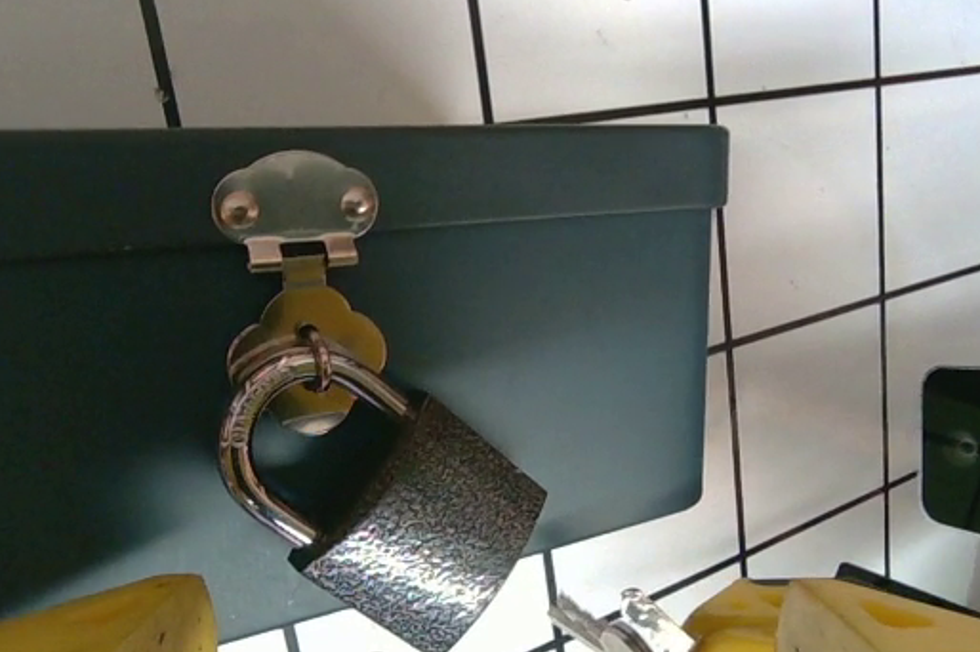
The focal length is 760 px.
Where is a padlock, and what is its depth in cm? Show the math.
Position in the image: (431, 540)
Opposite edges: (235, 397), (504, 577)
Size in pixels = √((504 - 235)² + (577 - 397)²) = 324 px
Physical size ≈ 4.8 cm
Distance from the camera = focal length · physical size / size in pixels = 760 · 4.8 / 324 = 11.3 cm
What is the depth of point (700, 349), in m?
0.149
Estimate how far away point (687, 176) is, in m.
0.139
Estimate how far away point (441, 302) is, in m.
0.121
